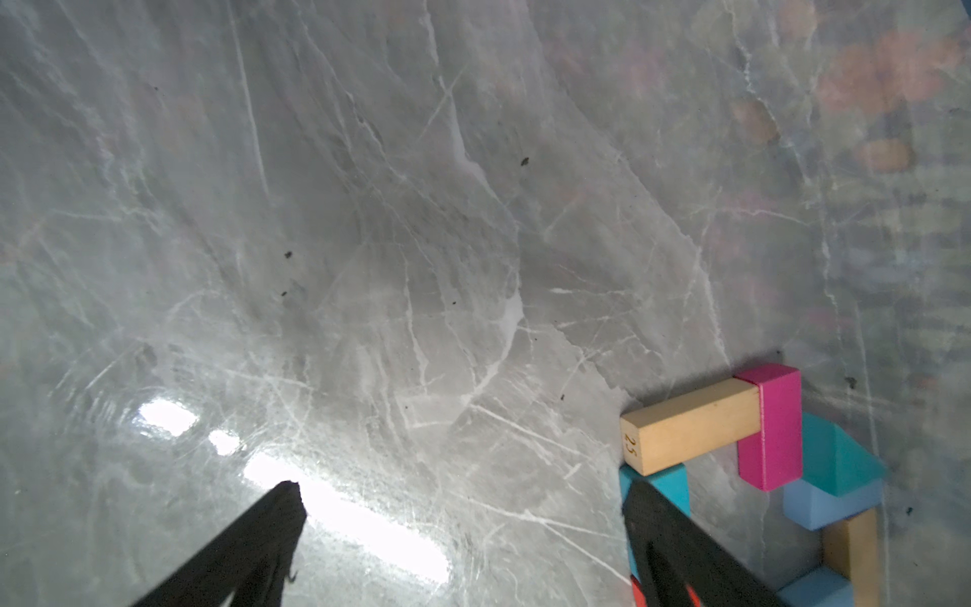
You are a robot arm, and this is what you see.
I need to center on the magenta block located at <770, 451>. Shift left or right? right
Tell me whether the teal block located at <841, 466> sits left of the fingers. No.
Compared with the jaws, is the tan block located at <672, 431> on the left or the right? right
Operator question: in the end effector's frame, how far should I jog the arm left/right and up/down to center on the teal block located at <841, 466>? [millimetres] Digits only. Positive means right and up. 194, -64
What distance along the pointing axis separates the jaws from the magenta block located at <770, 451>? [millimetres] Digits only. 69
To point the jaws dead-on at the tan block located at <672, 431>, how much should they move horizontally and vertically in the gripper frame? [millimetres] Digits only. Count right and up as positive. 99, -41
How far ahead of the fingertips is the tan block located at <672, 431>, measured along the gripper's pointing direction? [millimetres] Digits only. 62
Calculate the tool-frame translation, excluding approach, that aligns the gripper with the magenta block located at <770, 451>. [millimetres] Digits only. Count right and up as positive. 163, -63
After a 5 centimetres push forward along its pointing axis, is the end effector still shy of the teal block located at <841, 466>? Yes.
